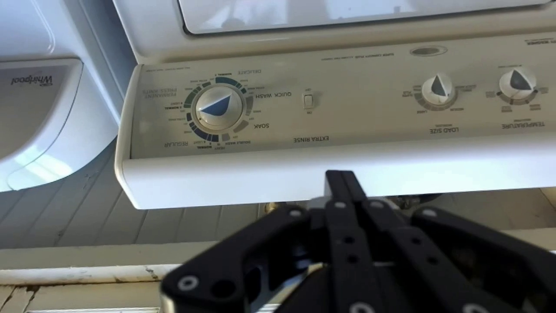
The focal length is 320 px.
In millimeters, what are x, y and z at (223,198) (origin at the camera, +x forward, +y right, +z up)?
(420, -75, -53)

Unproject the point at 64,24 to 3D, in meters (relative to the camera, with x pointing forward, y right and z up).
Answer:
(0.442, -0.299, 0.184)

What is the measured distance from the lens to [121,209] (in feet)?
2.227

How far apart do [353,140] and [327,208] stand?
11.16 inches

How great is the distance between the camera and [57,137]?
1.444 feet

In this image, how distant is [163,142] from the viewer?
40.8cm

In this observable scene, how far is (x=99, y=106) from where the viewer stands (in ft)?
1.632

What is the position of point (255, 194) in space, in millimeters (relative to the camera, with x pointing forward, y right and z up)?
(415, -32, -48)

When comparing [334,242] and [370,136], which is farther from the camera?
[370,136]

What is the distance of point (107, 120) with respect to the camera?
515 mm

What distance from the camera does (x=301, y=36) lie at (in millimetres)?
450

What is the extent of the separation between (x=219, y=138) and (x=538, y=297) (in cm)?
35.6

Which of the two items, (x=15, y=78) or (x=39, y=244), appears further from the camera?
(x=39, y=244)

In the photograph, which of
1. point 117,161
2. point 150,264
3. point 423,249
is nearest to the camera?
point 423,249

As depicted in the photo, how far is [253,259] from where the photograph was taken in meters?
0.096

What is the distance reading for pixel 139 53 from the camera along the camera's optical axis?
0.466 metres

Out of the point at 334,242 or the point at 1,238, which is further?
the point at 1,238

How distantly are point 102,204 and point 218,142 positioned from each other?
1.439 feet

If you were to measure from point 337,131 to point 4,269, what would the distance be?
0.657 m

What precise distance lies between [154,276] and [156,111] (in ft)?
1.104

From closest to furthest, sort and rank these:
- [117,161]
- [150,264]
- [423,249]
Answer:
[423,249], [117,161], [150,264]

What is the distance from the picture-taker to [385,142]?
0.388 meters

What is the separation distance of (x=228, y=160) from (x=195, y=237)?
0.296 m
